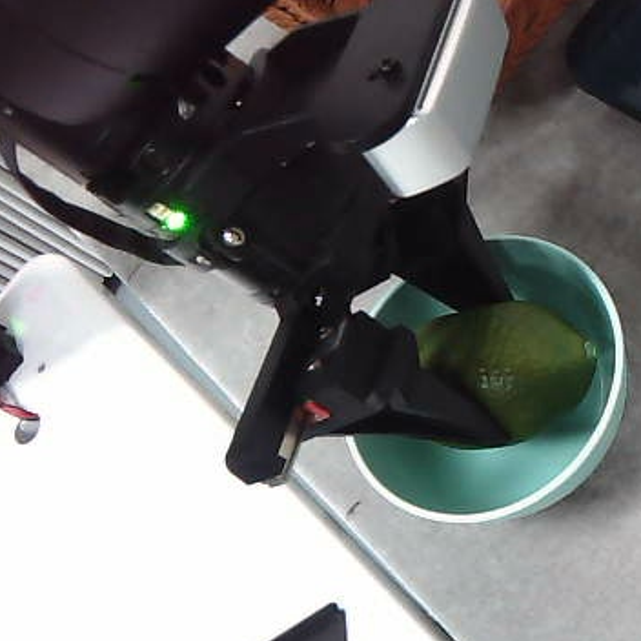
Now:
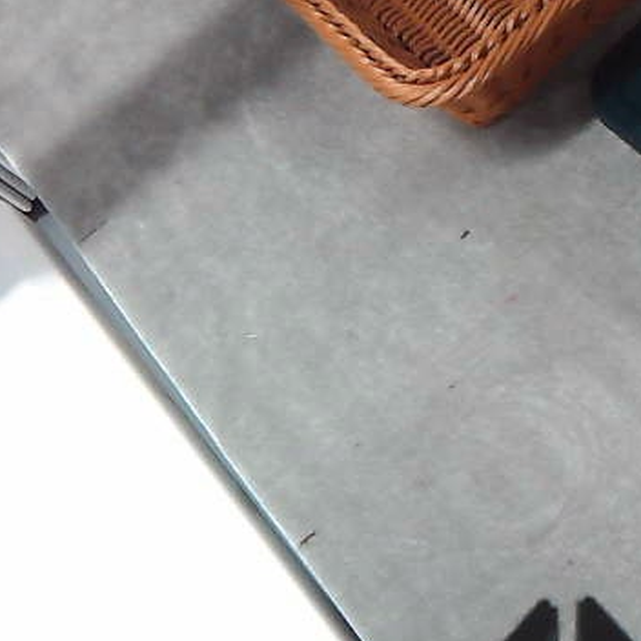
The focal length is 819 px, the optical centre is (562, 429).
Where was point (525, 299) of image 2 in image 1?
hidden
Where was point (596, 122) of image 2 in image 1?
[576, 90]
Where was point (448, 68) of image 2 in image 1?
hidden
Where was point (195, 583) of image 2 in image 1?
[257, 563]
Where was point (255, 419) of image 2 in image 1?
hidden
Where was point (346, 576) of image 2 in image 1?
[391, 537]
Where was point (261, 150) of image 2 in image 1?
hidden
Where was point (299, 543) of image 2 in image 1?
[346, 513]
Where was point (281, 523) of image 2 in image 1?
[328, 498]
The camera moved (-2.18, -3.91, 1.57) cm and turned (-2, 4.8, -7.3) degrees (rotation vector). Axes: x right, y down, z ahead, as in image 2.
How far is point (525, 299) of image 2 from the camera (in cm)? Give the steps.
In image 1: hidden, so can't triangulate
Depth by eye: about 37.3 cm
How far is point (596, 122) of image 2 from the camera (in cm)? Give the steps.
In image 1: (576, 90)
Lens distortion: small
Without the rotation = (576, 90) rotated by (2, -4.8, 7.3) degrees = (553, 56)
Shift in y = 56 - 122 = -66 px
Pixels from centre = 56 - 429 = -373 px
Depth = (focal length * move down - pixels from centre * move ahead) / shift = (819 * (-3.91) - (-373) * 1.57) / (-66) = (-3202.29 - (-585.61)) / (-66) = -2616.68 / (-66) = 39.6 cm
